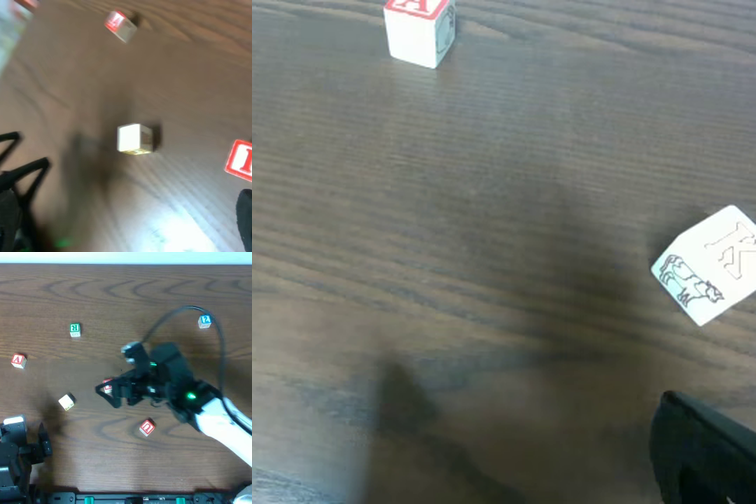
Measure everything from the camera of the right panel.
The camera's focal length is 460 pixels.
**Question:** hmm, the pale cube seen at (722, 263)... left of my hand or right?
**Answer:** Right.

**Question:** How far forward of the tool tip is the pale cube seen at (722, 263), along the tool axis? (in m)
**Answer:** 0.077 m ahead.

